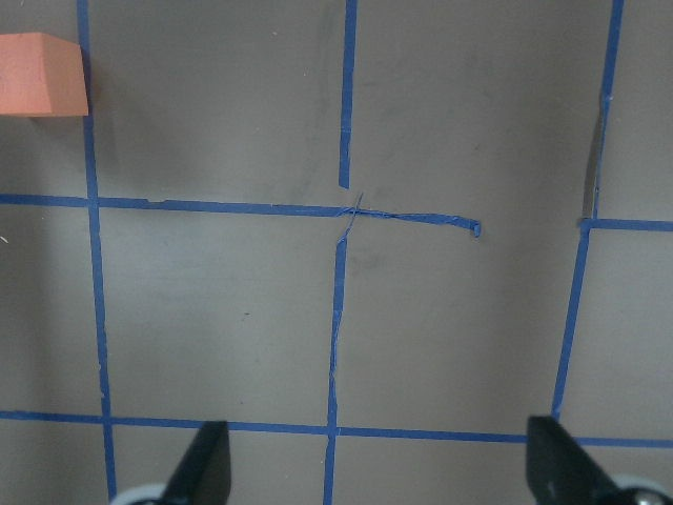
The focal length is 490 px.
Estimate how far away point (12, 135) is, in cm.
46.6
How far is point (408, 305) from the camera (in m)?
0.497
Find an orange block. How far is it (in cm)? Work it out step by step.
Position in the image: (40, 63)
Endpoints: (44, 34), (44, 116)
Size in the image = 116 - 34 = 82 px
Real size ≈ 6.6 cm
Depth = focal length * real size / size in the image = 490 * 6.6 / 82 = 39.4 cm
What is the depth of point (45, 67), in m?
0.398
